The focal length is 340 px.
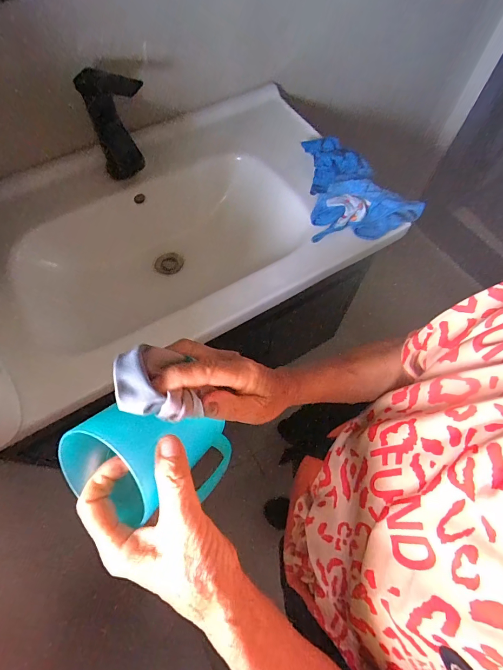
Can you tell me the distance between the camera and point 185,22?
640mm

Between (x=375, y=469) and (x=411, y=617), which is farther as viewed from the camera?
(x=375, y=469)

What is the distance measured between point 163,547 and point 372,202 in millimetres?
589

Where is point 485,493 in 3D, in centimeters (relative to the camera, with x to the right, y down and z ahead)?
(14.1, 9.5, 20.6)

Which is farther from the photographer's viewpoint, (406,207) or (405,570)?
(406,207)

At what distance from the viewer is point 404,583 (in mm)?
244

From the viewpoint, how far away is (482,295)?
0.301 metres

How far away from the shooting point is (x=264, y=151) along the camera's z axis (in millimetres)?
688

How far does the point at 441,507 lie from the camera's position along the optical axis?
9.00 inches

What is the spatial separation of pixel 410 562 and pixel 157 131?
784 millimetres

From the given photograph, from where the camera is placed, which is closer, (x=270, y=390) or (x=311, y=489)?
(x=270, y=390)

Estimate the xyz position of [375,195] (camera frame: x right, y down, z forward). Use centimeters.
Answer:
(21.5, -24.2, 59.5)

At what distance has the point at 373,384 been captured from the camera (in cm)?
37.1

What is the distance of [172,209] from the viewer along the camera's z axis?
72.5 centimetres

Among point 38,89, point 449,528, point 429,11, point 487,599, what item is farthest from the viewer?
point 429,11

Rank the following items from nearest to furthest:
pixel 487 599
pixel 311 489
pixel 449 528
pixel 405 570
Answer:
pixel 487 599 < pixel 449 528 < pixel 405 570 < pixel 311 489

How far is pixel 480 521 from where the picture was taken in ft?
0.675

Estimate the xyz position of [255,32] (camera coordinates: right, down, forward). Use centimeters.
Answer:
(0.6, -53.2, 60.3)

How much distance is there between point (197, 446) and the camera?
0.899 feet

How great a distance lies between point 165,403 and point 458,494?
7.91 inches

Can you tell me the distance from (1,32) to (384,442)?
0.698m

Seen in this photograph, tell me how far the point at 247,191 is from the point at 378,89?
0.451 meters

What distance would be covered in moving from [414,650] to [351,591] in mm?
58
